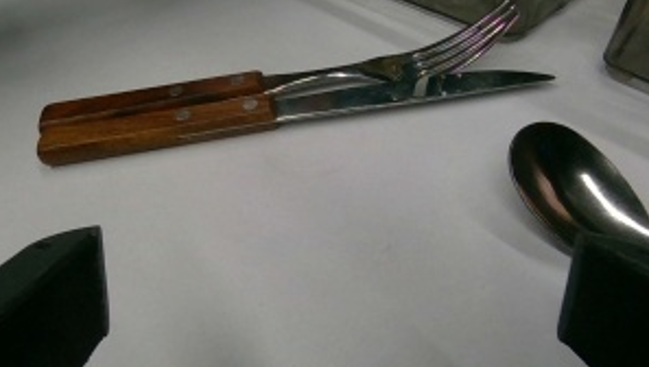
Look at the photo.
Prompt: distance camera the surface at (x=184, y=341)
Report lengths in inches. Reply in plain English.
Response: Relative to the camera, the surface at (x=184, y=341) sits at a depth of 5 in.

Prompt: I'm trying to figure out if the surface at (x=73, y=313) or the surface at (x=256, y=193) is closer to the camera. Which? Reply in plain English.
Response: Weighing the surface at (x=73, y=313) against the surface at (x=256, y=193) for camera distance, the nearer is the surface at (x=73, y=313).

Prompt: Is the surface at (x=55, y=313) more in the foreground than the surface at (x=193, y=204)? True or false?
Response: true

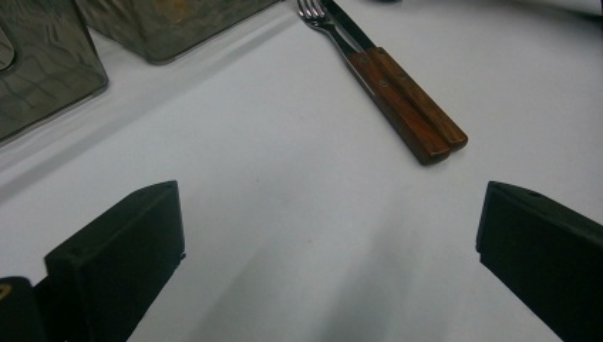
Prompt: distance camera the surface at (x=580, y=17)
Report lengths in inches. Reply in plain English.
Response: Relative to the camera, the surface at (x=580, y=17) sits at a depth of 13 in.

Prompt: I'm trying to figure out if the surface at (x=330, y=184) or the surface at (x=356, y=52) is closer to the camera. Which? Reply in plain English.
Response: Weighing the surface at (x=330, y=184) against the surface at (x=356, y=52) for camera distance, the nearer is the surface at (x=330, y=184).

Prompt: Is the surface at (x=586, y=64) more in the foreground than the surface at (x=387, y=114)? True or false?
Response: false

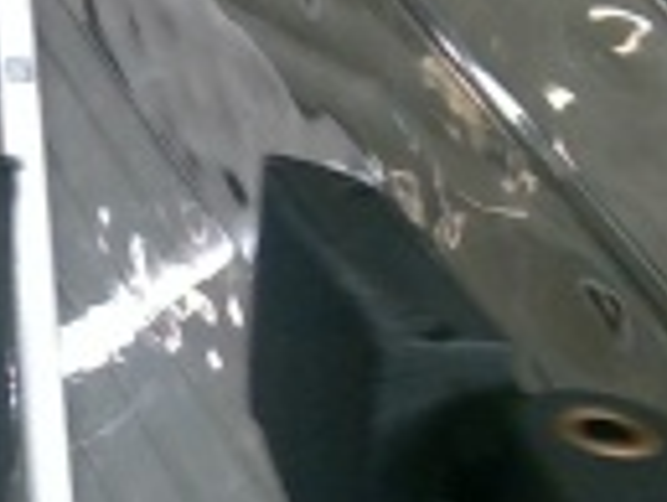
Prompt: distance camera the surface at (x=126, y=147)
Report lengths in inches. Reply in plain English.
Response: Relative to the camera, the surface at (x=126, y=147) sits at a depth of 8 in.

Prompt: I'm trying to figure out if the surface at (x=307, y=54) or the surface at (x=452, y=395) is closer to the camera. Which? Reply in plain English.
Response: Weighing the surface at (x=307, y=54) against the surface at (x=452, y=395) for camera distance, the nearer is the surface at (x=452, y=395).

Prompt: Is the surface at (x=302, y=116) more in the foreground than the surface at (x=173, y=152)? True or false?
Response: true

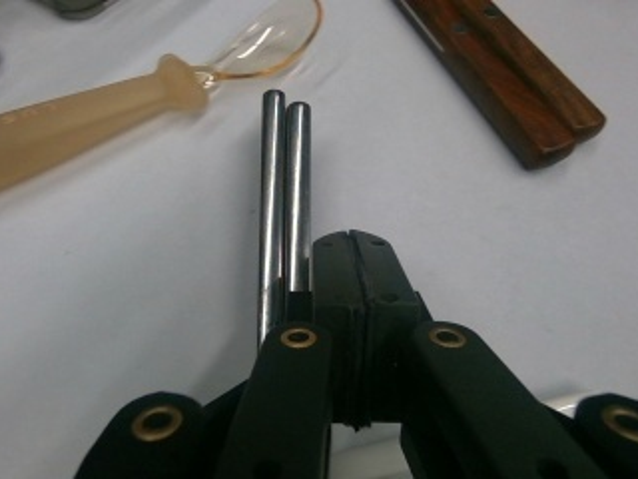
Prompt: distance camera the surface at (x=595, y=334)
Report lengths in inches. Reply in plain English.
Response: Relative to the camera, the surface at (x=595, y=334) sits at a depth of 5 in.

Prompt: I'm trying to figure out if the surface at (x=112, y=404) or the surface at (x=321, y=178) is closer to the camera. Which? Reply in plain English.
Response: Weighing the surface at (x=112, y=404) against the surface at (x=321, y=178) for camera distance, the nearer is the surface at (x=112, y=404).

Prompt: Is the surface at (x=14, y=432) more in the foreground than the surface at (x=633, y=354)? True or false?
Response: true

